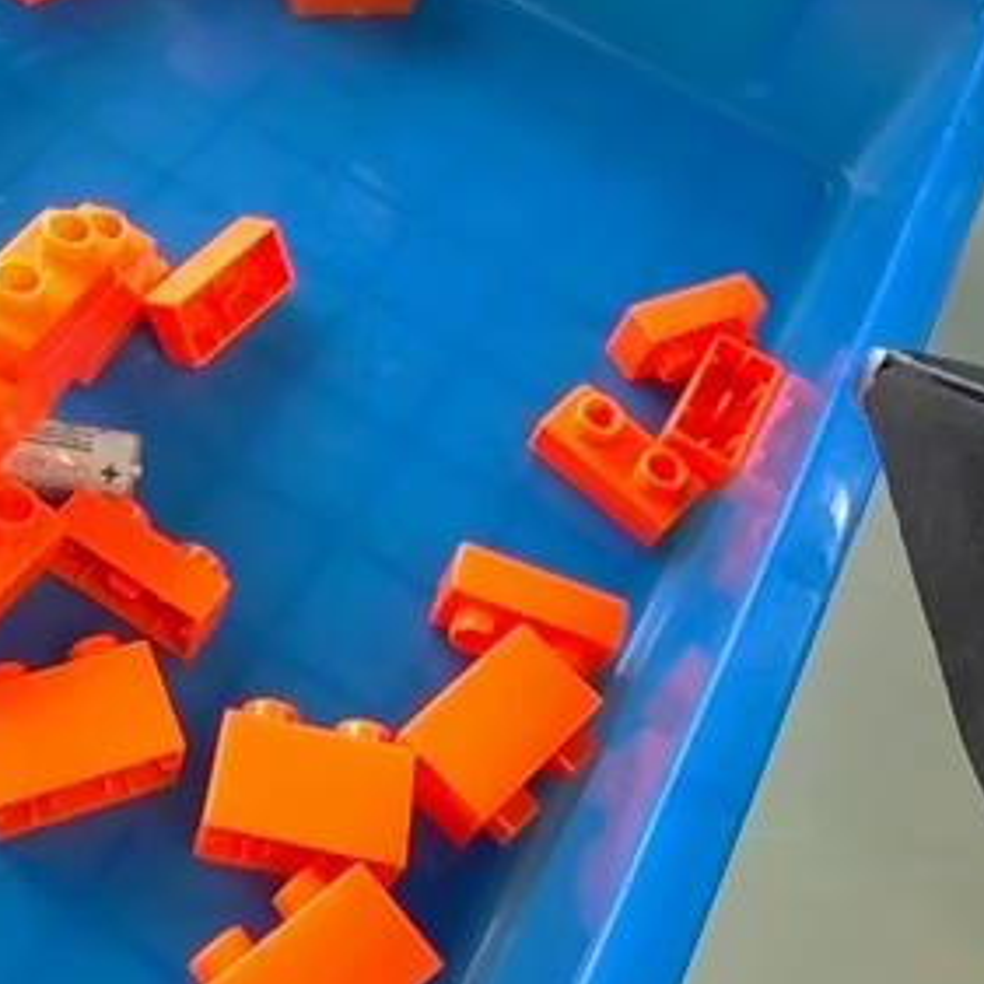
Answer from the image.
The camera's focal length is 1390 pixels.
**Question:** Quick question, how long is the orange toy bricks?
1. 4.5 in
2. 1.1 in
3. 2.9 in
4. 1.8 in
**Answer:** 2

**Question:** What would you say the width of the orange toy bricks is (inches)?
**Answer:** 0.8 in

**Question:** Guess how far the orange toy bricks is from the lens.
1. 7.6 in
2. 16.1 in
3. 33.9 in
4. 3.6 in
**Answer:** 1

